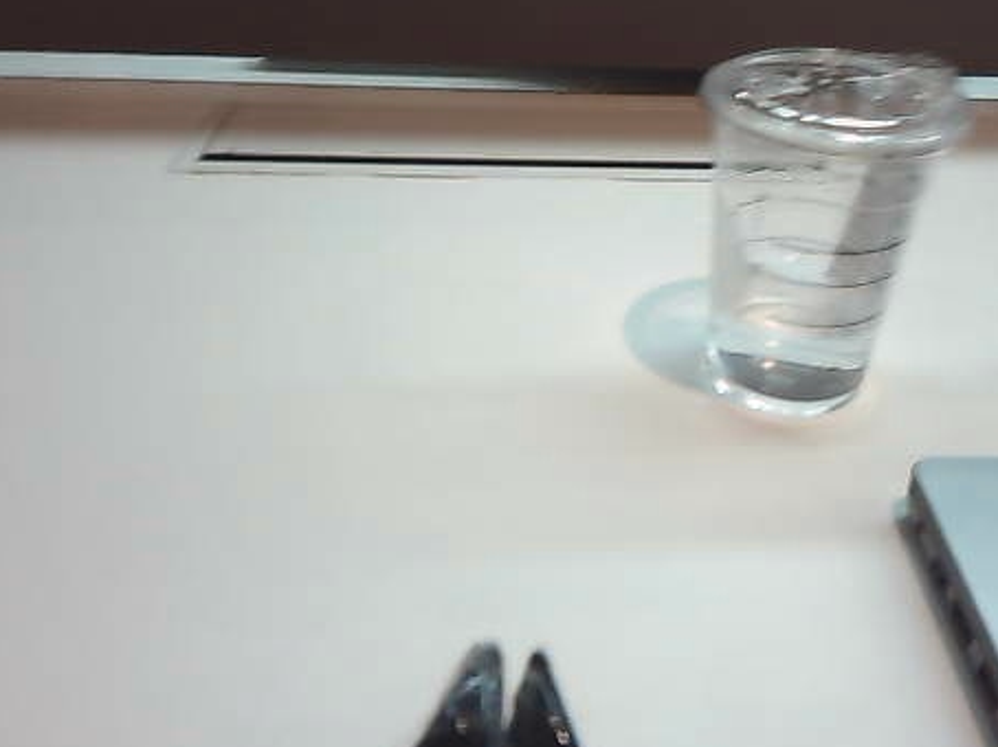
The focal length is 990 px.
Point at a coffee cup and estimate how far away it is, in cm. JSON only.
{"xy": [825, 231], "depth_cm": 35.4}
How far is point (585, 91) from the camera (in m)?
0.728
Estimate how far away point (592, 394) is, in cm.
40.6
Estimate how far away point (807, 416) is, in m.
0.400
